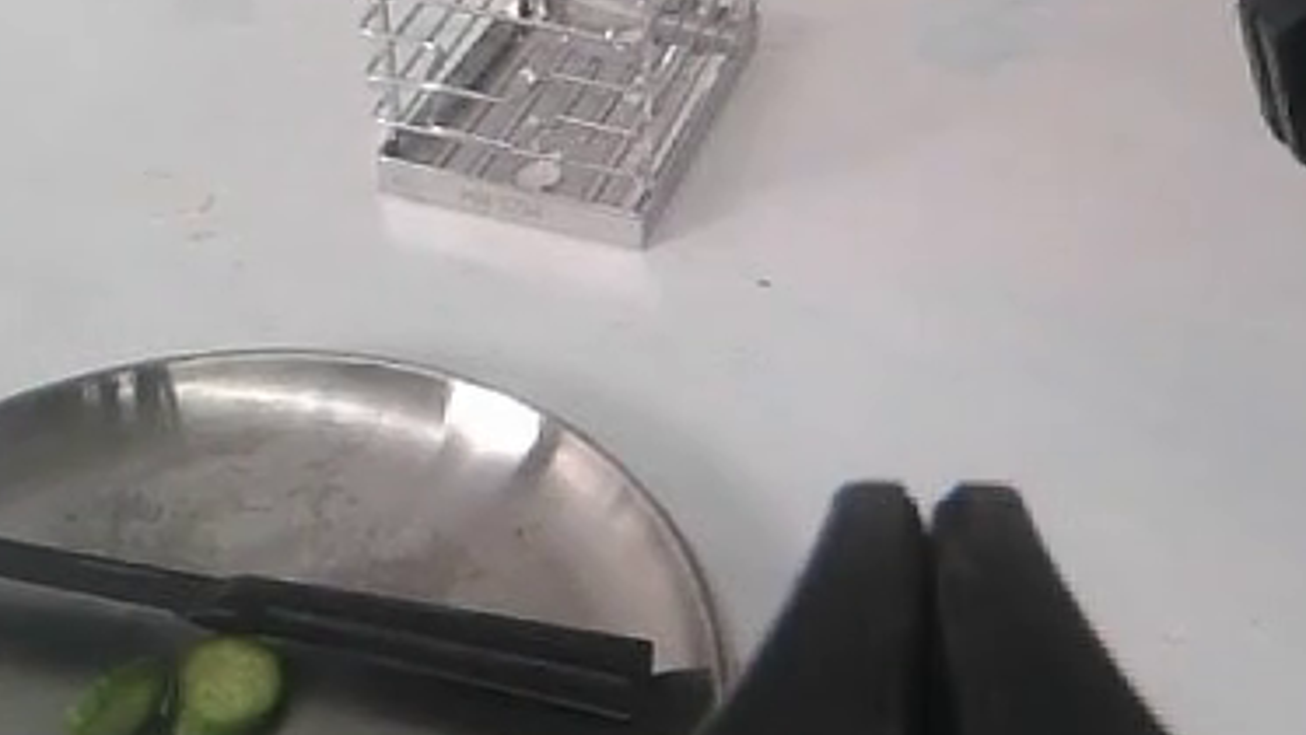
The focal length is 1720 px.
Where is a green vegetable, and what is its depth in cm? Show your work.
Location: (229, 673)
Endpoints: (180, 696), (281, 696)
Size in the image = 281 - 180 = 101 px
True size ≈ 2.4 cm
Distance = focal length · true size / size in the image = 1720 · 2.4 / 101 = 40.9 cm
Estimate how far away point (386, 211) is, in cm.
62.7
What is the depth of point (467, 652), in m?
0.45
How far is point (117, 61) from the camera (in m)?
0.70
